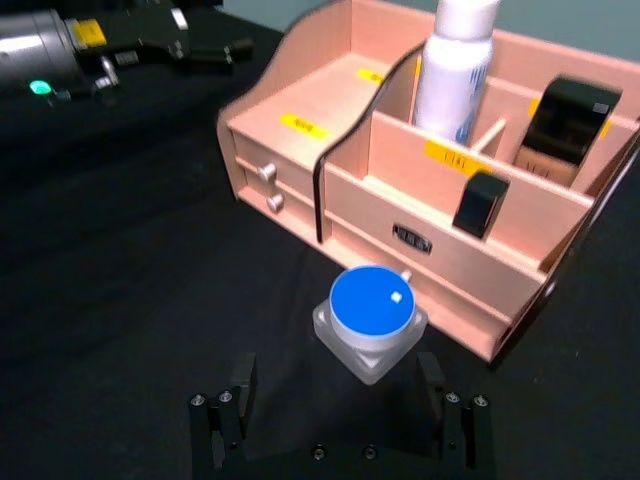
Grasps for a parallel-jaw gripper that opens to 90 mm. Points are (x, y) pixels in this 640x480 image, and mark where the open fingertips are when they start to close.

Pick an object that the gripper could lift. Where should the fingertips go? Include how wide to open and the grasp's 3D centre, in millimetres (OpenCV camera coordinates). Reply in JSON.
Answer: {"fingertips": [[326, 293], [412, 365]], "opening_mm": 82, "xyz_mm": [36, 62, 283]}

